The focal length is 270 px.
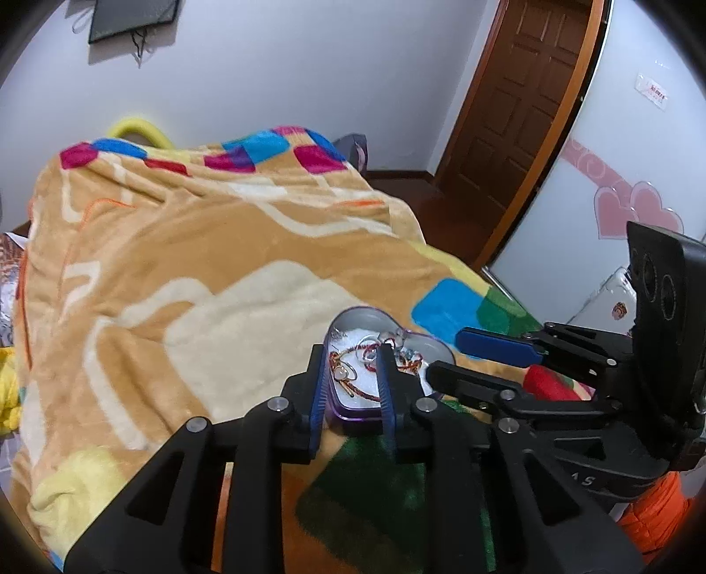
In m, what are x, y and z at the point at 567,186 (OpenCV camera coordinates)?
(0.854, -0.394, 0.782)

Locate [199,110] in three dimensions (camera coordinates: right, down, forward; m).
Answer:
(-0.697, -0.788, 0.894)

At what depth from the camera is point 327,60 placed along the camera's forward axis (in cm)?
102.1

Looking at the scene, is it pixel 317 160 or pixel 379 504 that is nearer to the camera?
pixel 379 504

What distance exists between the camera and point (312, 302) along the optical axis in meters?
0.248

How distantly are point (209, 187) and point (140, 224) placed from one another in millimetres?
186

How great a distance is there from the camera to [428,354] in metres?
0.200

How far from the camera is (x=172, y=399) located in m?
0.149

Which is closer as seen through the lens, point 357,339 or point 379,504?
point 379,504

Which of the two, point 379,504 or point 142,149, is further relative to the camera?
point 142,149

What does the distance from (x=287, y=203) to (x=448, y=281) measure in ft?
0.755

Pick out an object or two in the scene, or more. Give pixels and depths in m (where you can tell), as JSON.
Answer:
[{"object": "brown door", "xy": [521, 105], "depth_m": 1.221}, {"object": "purple heart-shaped tin", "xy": [397, 326], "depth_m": 0.216}, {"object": "red braided bracelet", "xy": [366, 395]}]

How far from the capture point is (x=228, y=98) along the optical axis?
0.932 meters

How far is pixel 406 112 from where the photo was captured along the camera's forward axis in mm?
1529

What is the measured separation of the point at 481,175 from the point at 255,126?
59.51 inches

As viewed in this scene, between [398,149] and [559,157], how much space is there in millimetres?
1209

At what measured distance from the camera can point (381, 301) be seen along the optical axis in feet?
0.873

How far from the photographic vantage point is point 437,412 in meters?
0.075
